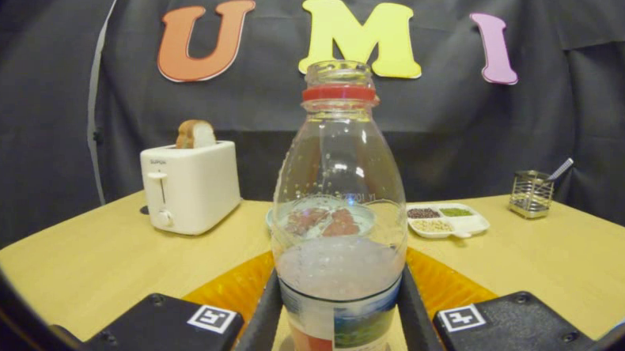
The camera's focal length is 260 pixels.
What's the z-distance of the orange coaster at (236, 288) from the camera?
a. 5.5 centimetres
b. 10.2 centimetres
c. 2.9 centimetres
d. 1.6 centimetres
b. 10.2 centimetres
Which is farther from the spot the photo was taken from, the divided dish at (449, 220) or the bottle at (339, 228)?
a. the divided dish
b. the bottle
a. the divided dish
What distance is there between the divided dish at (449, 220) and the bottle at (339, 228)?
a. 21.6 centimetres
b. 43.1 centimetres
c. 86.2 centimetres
b. 43.1 centimetres
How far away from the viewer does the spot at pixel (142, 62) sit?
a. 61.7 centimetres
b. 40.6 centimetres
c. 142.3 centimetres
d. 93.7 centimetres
a. 61.7 centimetres
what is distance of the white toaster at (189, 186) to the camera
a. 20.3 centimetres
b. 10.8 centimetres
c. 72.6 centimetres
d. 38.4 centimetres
d. 38.4 centimetres
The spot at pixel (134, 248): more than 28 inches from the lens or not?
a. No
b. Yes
a. No
